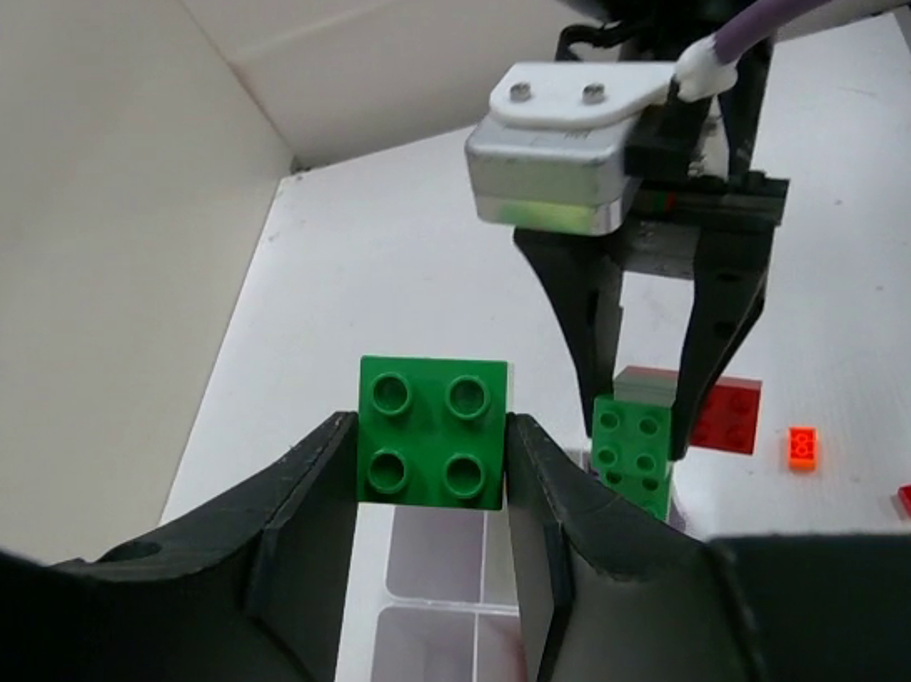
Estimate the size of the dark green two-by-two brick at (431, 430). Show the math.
Real size ≈ 3.1 cm
Edges: (427, 506), (435, 359)
Apparent size = √((435 - 427)² + (506 - 359)²) = 147 px
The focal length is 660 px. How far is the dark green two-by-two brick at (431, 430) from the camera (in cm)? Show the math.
Distance = focal length × real size / apparent size = 660 × 3.1 / 147 = 13.9 cm
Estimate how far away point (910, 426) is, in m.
0.410
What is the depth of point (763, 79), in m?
0.229
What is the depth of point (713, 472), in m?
0.443
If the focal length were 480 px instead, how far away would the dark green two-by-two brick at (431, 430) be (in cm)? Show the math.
Distance = focal length × real size / apparent size = 480 × 3.1 / 147 = 10.1 cm
